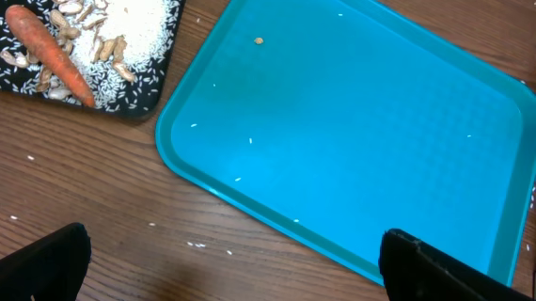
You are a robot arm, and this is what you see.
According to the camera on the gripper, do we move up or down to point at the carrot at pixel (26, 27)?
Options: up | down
up
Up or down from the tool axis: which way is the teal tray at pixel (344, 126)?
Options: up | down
down
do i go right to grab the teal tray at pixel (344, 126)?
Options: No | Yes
Yes
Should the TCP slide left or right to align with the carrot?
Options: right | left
left
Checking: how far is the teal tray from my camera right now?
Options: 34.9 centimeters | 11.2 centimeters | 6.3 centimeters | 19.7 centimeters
34.9 centimeters
